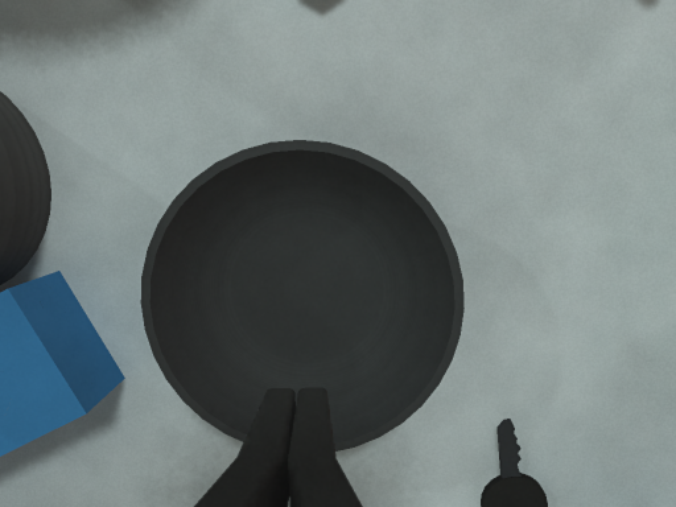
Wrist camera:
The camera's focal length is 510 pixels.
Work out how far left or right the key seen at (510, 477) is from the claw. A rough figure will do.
7 centimeters right
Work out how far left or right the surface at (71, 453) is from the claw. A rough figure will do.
10 centimeters left
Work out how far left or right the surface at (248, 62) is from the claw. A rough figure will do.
2 centimeters left
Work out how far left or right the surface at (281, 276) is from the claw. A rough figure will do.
1 centimeter left
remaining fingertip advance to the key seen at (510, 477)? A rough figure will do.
approximately 7 centimeters
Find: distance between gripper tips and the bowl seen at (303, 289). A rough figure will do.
approximately 8 centimeters
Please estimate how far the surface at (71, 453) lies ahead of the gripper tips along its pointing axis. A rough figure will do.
approximately 8 centimeters
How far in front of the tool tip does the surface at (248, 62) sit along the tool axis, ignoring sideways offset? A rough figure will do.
approximately 8 centimeters
